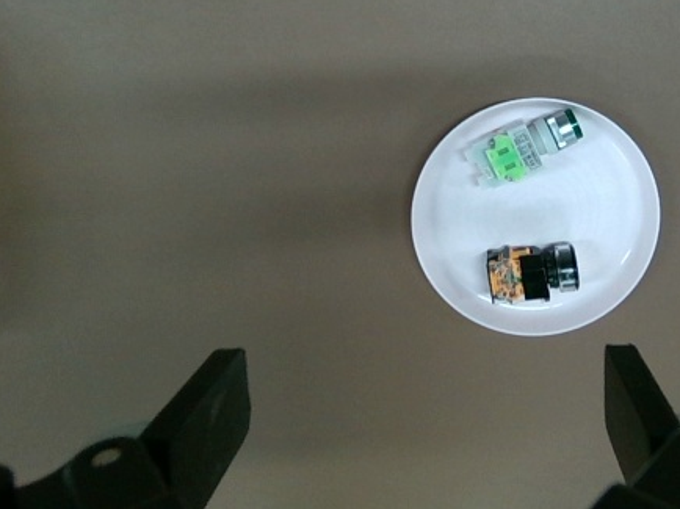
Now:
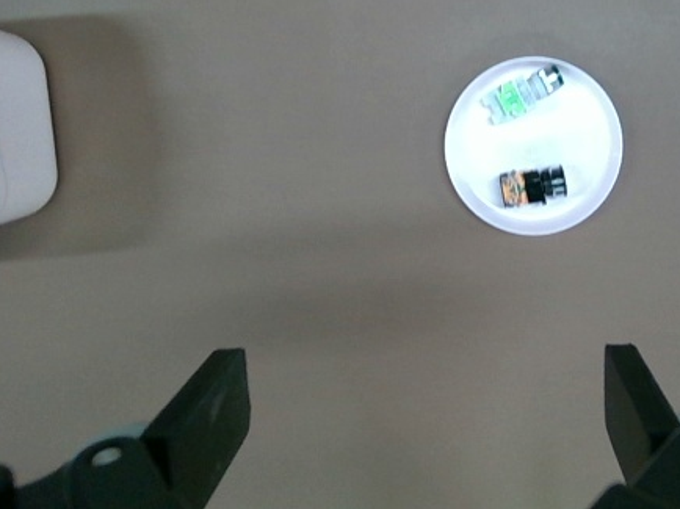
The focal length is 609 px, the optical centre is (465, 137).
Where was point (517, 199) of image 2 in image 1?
[510, 293]
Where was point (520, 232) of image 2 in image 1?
[515, 332]
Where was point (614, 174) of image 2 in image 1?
[647, 258]
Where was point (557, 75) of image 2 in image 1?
[572, 125]
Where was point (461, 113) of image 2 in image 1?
[435, 171]
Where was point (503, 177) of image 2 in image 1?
[492, 260]
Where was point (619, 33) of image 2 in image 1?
[666, 61]
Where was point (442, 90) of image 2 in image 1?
[409, 134]
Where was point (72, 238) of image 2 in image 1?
out of view
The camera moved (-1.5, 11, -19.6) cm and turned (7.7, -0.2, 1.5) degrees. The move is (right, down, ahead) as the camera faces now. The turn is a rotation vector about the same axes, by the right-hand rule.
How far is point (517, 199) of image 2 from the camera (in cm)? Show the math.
Same point in image 1: (510, 293)
Lens distortion: small
Corrected for the turn = (510, 293) rotated by (-7.7, 0.2, -1.5) degrees = (520, 383)
Disparity in y = 383 - 199 = 184 px
Pixels from centre = 383 - 137 = 246 px
Depth = (focal length * move down - pixels from centre * move ahead) / disparity = (609 * 11 - 246 * (-19.6)) / 184 = (6699 - (-4821.6)) / 184 = 11520.6 / 184 = 62.6 cm
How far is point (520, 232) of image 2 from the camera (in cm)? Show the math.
Same point in image 1: (515, 332)
Lens distortion: small
Corrected for the turn = (515, 332) rotated by (-7.7, 0.2, -1.5) degrees = (526, 425)
Disparity in y = 425 - 232 = 193 px
Pixels from centre = 425 - 137 = 288 px
Depth = (focal length * move down - pixels from centre * move ahead) / disparity = (609 * 11 - 288 * (-19.6)) / 193 = (6699 - (-5644.8)) / 193 = 12343.8 / 193 = 64.0 cm
